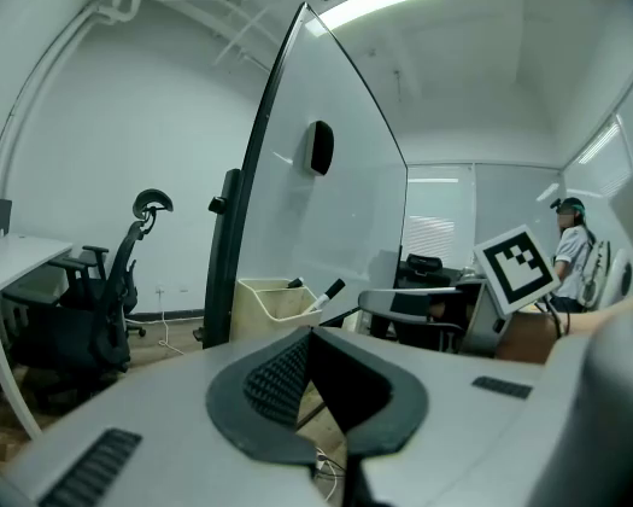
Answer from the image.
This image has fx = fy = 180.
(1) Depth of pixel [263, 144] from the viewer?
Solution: approximately 0.269 m
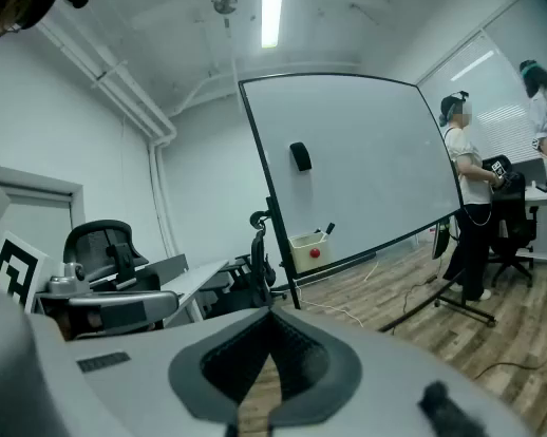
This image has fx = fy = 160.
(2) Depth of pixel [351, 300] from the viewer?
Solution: approximately 1.601 m
